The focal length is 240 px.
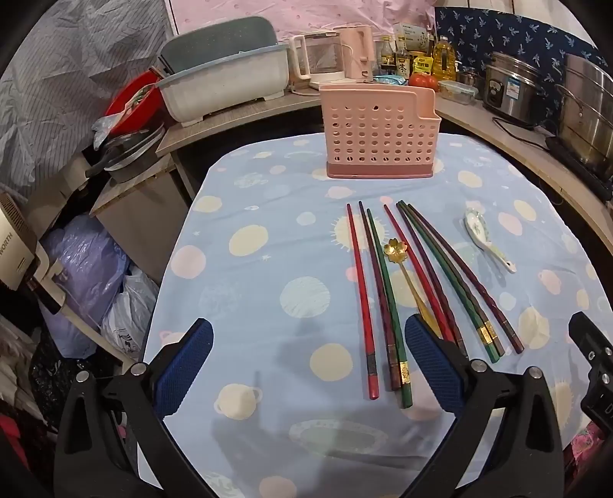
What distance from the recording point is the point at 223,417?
0.498ft

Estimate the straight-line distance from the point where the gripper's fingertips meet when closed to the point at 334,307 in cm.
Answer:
9.1

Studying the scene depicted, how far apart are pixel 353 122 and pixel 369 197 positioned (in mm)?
113

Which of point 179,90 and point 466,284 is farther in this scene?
point 179,90

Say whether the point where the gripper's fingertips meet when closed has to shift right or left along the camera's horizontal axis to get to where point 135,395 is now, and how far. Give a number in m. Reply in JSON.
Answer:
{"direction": "left", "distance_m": 0.054}

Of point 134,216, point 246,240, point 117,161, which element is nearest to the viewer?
point 246,240

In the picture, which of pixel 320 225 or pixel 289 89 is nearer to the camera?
pixel 320 225

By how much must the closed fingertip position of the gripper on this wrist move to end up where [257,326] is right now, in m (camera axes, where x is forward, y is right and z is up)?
(0.080, -0.046, -0.038)

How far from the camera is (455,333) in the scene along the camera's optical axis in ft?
0.566

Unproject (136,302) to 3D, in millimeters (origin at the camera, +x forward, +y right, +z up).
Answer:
(718, -654, -207)

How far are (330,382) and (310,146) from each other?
0.438m

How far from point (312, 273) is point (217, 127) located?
1.575 feet

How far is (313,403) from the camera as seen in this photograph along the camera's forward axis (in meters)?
0.158

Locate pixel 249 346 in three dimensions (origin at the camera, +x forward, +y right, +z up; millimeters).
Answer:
(198, -52, -88)

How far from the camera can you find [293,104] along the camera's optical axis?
538 millimetres

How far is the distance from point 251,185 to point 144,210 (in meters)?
0.490

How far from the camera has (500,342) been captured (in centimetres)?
15.3

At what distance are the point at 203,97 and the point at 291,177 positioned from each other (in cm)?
43.0

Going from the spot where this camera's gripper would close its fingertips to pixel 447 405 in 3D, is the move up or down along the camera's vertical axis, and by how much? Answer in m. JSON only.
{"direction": "down", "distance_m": 0.022}

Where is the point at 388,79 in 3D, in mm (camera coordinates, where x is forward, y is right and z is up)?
(738, 331, 693)

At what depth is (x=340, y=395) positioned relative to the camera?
16.0cm

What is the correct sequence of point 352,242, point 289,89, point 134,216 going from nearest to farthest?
1. point 352,242
2. point 134,216
3. point 289,89

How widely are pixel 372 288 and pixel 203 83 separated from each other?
2.154ft

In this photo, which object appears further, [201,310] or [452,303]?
[201,310]

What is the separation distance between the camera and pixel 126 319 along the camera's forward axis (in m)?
0.668

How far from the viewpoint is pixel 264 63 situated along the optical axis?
19.87 inches

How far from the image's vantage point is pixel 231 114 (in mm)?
559
